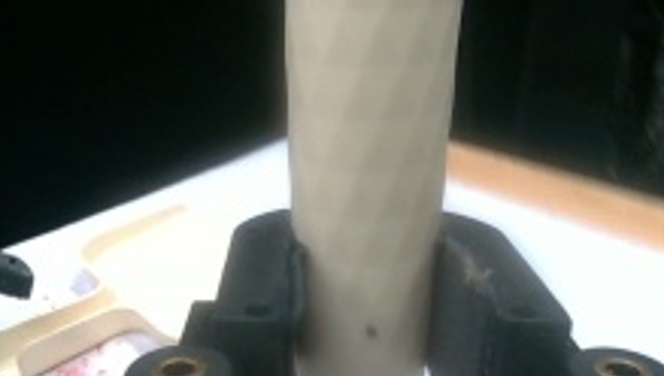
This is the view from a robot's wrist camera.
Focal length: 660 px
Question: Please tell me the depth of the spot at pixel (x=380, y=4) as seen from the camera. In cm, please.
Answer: roughly 8.1 cm

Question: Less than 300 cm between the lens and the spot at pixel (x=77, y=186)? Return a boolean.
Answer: true

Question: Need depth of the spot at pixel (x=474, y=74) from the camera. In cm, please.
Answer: roughly 148.4 cm

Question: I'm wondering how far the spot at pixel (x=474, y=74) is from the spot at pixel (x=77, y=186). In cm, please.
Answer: roughly 86.5 cm

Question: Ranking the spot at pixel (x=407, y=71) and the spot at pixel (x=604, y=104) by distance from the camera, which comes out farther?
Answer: the spot at pixel (x=604, y=104)

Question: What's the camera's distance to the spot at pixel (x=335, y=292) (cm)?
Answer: roughly 9.3 cm

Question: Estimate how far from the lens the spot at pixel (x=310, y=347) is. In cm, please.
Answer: roughly 9.7 cm

